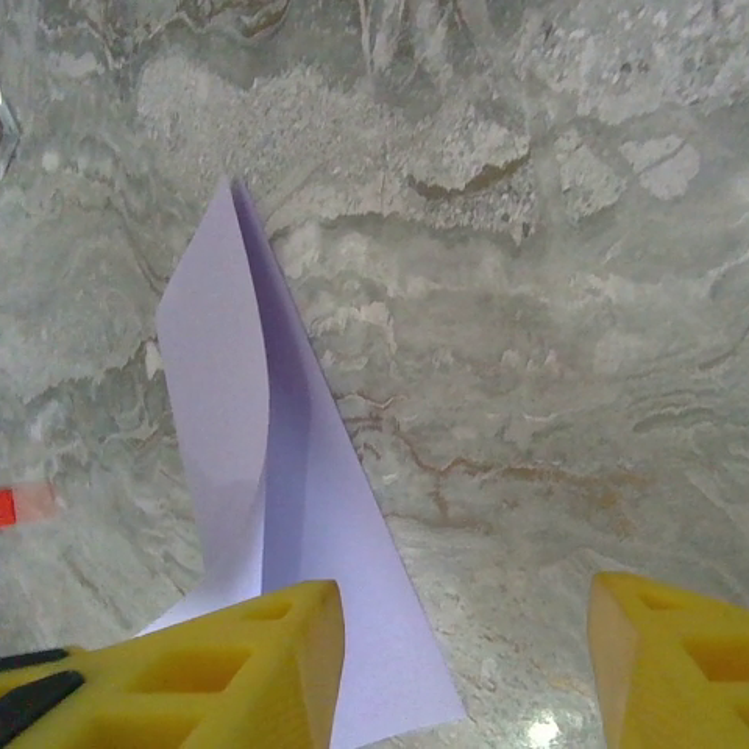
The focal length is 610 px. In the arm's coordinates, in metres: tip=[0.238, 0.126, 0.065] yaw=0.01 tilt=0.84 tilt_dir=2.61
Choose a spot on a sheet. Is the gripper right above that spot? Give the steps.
Sheet: pixel (255, 467)
Where the gripper would land: (631, 527)
Error right in the picture ~ -0.157 m
Error up in the picture ~ -0.005 m (measured in the arm's xy plane; from this camera angle, the point appears above the landing spot)
Picture right, in the arm's axes = (cos(yaw), sin(yaw)) = (cos(0.01), sin(0.01)) = (1.000, 0.010)
Picture up, in the arm's axes = (-sin(yaw), cos(yaw)) = (-0.010, 1.000)
Move = error right * picture right + error up * picture up = -0.157 * (1.000, 0.010) + (-0.005) * (-0.010, 1.000) = (-0.157, -0.007) m
New position = tip + move = (0.238, 0.126) + (-0.157, -0.007) = (0.081, 0.119) m
Length of the move = sqrt((-0.157)**2 + (-0.007)**2) = 0.157 m
Lined up (within 0.02 m)? 0.157 >= 0.02, so no
